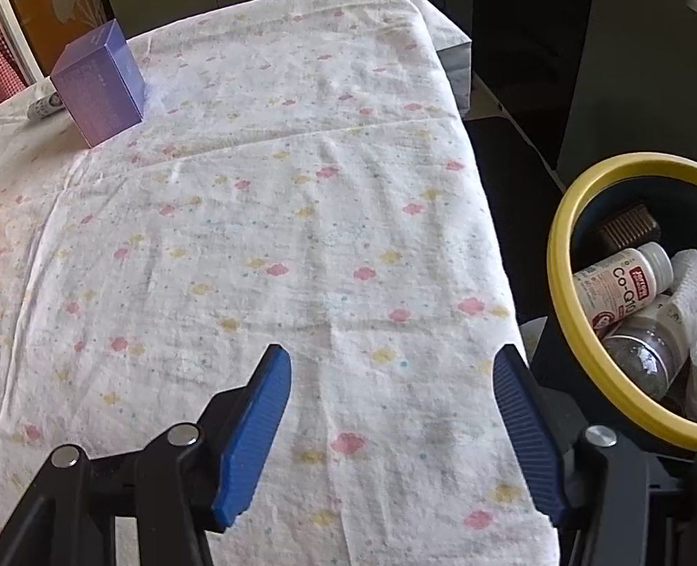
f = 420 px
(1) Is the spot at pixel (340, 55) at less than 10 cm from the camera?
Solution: No
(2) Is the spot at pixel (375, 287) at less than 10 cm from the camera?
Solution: No
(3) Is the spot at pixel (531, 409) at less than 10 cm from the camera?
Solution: Yes
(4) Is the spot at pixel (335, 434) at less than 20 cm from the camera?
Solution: Yes
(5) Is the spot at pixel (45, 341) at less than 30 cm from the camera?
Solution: Yes
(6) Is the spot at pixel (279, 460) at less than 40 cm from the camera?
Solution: Yes
